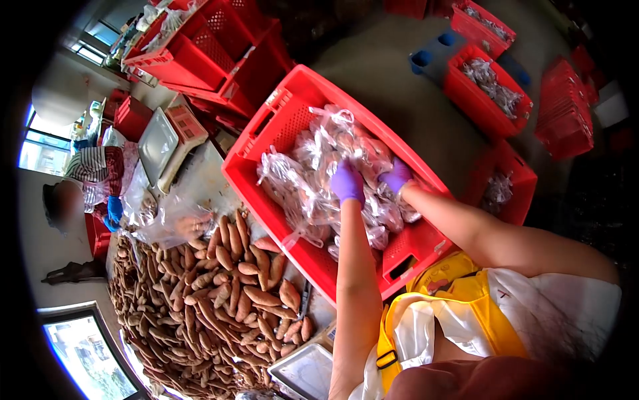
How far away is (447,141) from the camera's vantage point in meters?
1.308

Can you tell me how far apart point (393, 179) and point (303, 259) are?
0.333 meters

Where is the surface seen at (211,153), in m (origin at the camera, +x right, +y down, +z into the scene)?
(-0.470, -0.184, 0.695)

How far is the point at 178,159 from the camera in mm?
627

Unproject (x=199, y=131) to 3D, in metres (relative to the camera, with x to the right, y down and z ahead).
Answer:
(-0.530, -0.276, 0.671)

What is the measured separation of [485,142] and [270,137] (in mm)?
1493

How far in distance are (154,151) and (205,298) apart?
67.8 centimetres

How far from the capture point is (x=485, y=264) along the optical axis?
23.3 cm

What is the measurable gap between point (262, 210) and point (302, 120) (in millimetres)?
339

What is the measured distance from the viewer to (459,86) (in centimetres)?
102.6

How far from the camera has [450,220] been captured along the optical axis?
0.364 m

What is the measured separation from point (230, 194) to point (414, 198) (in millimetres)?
589

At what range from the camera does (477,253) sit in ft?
0.854

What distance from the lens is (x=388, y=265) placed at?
53.4 centimetres

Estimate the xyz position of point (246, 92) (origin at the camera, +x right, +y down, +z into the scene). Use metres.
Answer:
(-0.481, -0.617, 0.983)

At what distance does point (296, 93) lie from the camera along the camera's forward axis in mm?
552

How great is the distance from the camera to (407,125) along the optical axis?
1509 mm
